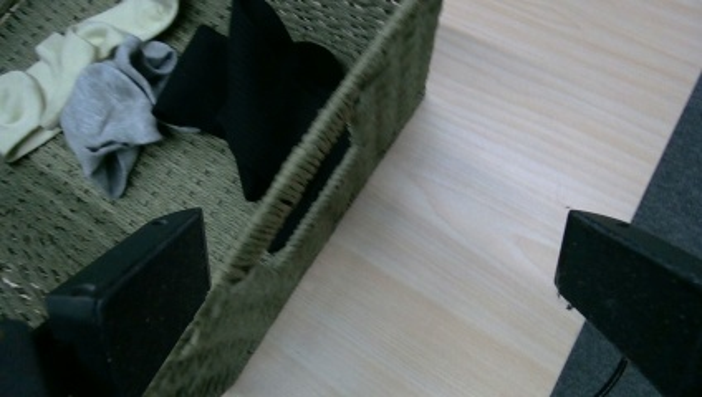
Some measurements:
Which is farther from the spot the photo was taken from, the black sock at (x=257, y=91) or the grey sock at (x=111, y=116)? The grey sock.
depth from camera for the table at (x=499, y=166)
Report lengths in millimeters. 255 mm.
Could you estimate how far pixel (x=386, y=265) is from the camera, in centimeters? 24.7 cm.
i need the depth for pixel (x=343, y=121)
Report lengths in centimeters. 15.8 cm.
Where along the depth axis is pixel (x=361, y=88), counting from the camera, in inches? 6.1 in.
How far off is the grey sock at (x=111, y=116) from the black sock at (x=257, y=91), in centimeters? 12.6 cm.
